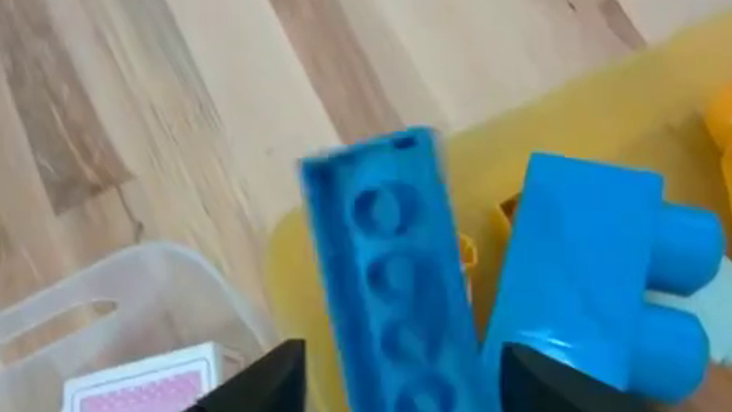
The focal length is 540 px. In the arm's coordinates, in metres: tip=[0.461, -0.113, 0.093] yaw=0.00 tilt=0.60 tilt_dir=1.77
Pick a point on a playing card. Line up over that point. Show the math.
Playing card: at (122, 399)
Spot straight below the gripper: (418, 379)
Error right in the image ≈ -0.106 m
Error up in the image ≈ -0.008 m
Image right, in the arm's axes = (cos(yaw), sin(yaw)) = (cos(0.00), sin(0.00)) = (1.000, 0.000)
Image up, in the arm's axes = (-sin(yaw), cos(yaw)) = (0.000, 1.000)
Move = error right · image right + error up · image up = -0.106 · (1.000, 0.000) + (-0.008) · (0.000, 1.000) = (-0.106, -0.008) m
New position = tip + move = (0.461, -0.113) + (-0.106, -0.008) = (0.355, -0.121) m
Distance to move = √((-0.106)² + (-0.008)²) = 0.106 m
Already lined up (within 0.02 m)? 0.106 ≥ 0.02, so no
